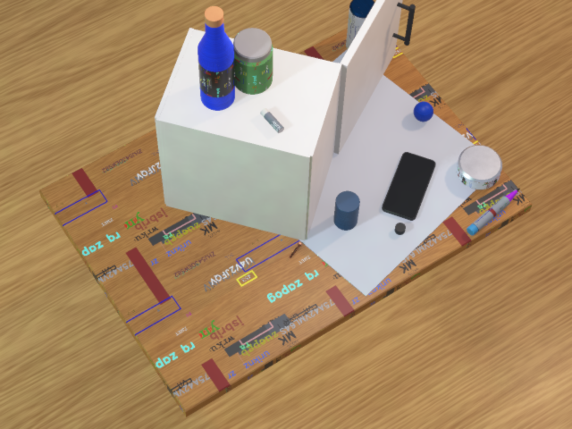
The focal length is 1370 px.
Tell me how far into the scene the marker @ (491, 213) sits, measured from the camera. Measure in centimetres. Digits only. 259
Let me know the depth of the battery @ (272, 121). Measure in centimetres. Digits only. 234
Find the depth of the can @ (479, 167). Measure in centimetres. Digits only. 262
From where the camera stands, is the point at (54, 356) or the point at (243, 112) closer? point at (243, 112)
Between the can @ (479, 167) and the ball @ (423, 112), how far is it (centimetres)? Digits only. 16
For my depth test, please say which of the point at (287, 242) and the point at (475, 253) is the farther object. point at (475, 253)
